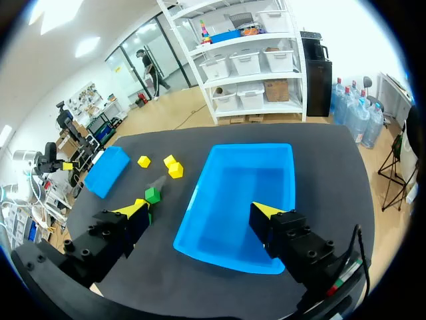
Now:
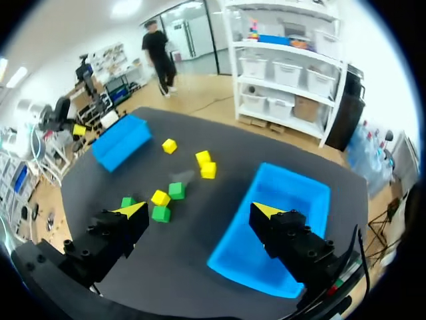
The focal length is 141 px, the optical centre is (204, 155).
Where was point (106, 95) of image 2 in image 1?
[91, 137]
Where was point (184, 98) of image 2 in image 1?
[164, 119]
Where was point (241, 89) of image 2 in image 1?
[210, 93]
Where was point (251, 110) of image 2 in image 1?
[226, 110]
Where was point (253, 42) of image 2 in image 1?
[206, 45]
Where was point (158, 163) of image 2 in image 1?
[136, 178]
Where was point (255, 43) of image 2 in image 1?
[209, 46]
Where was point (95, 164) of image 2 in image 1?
[90, 196]
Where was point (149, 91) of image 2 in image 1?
[130, 122]
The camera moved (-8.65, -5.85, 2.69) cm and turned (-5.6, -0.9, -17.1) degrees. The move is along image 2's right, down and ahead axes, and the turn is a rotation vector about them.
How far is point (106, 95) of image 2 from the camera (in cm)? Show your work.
Match in image 1: (91, 137)
Lens distortion: too large to triangulate
Estimated depth ≈ 271.0 cm
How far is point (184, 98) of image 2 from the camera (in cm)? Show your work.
Match in image 1: (164, 119)
Lens distortion: small
Corrected for the turn = (164, 119) rotated by (5.6, 0.9, 17.1) degrees = (180, 94)
Disparity in x = 180 - 184 = -4 px, too small to triangulate
Estimated depth ≈ 234.8 cm
